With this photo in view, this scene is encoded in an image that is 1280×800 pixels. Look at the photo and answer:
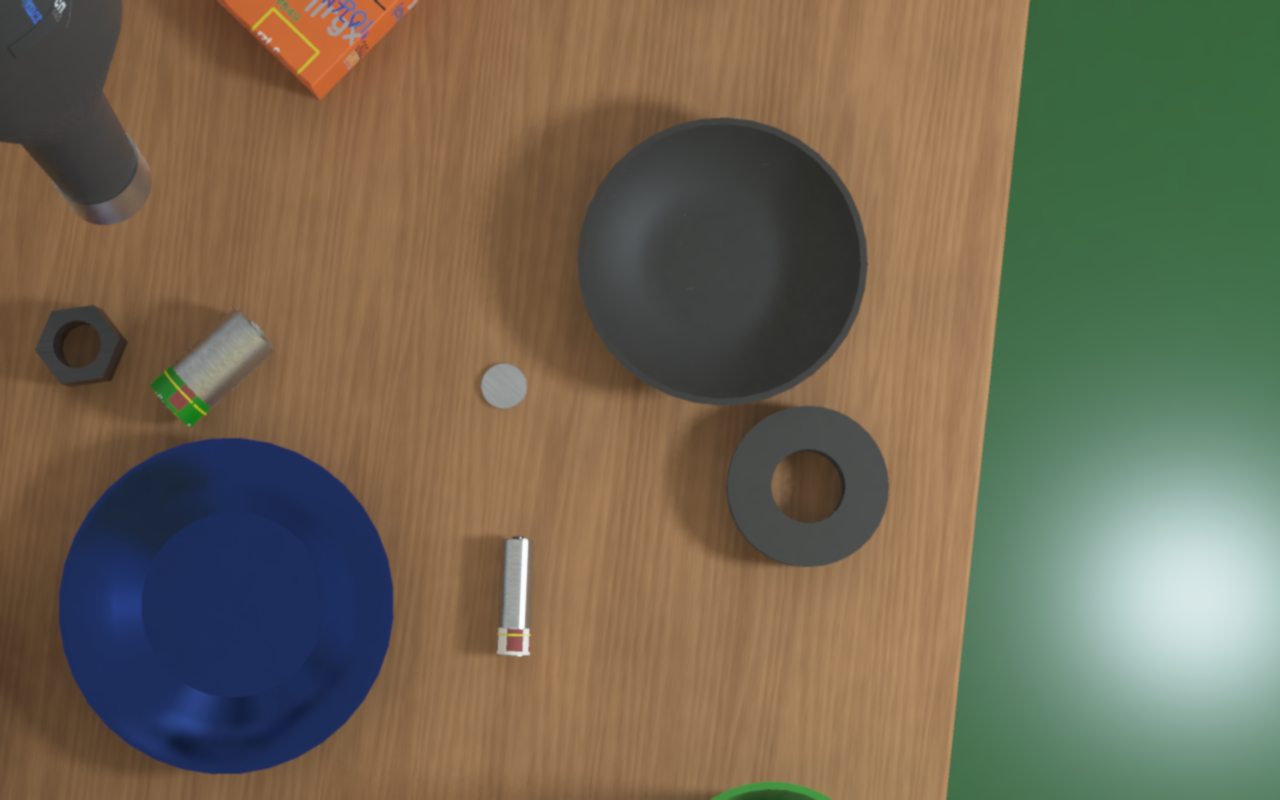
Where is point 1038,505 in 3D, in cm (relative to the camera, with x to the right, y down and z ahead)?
(28.6, 7.6, 161.3)

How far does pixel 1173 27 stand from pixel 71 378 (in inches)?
37.63

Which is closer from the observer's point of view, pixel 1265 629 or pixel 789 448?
pixel 789 448

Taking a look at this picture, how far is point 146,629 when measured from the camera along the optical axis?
0.980 metres

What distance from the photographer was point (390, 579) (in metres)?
0.965

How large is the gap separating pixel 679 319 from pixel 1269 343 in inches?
30.22

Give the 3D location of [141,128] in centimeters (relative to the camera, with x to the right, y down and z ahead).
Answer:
(-22.2, -12.1, 100.1)

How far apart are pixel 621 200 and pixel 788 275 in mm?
81

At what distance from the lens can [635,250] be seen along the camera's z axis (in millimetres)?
991

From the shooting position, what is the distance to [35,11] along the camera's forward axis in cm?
60.7

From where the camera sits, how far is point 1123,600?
1608 mm

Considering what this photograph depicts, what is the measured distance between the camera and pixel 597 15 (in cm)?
100.5

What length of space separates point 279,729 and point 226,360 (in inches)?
6.31

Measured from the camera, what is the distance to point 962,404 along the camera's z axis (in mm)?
992

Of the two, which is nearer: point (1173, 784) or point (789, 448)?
point (789, 448)

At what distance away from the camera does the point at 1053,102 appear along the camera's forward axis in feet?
5.365
